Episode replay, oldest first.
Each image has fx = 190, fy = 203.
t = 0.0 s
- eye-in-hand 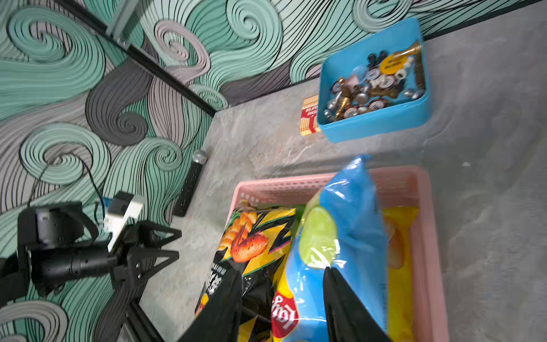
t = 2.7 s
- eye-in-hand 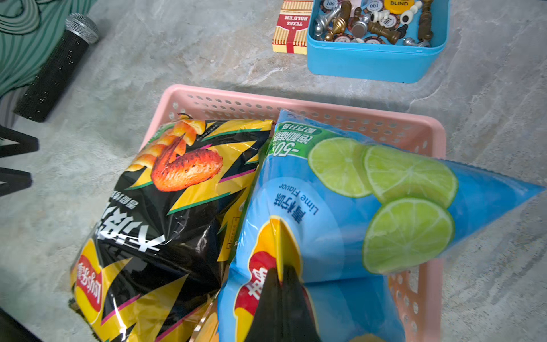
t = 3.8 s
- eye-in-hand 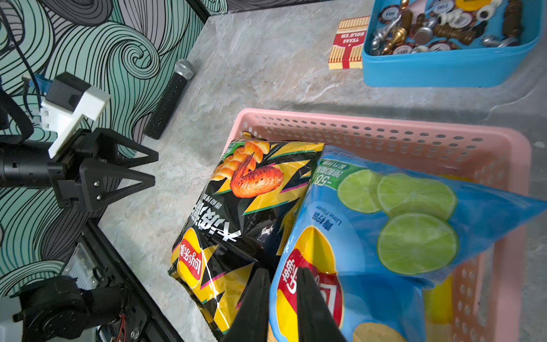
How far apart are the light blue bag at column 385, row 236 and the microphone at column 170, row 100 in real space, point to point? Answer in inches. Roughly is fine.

24 inches

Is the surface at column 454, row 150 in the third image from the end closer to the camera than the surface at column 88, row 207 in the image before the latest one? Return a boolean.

true

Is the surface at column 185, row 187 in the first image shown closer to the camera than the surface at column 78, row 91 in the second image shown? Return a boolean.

false

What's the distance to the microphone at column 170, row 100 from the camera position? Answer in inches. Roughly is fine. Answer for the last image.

22 inches

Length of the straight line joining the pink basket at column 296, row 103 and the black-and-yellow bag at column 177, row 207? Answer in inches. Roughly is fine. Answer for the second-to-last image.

6 inches

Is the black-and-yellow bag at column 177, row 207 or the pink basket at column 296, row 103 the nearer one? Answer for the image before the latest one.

the black-and-yellow bag

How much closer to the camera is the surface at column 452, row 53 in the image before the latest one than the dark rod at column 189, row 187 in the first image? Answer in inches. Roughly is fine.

15 inches

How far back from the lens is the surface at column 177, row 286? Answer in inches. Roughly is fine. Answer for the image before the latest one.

6 inches

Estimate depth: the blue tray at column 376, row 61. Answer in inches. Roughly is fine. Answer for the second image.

11 inches

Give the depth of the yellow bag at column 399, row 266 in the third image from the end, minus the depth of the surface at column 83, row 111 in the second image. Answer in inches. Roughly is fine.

-6 inches

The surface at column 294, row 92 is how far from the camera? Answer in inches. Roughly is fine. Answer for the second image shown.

12 inches

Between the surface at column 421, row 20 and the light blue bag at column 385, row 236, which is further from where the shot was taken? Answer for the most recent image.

the surface at column 421, row 20

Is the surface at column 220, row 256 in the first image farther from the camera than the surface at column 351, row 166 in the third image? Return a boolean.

true

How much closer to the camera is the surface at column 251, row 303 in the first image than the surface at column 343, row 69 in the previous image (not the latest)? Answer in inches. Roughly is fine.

2 inches

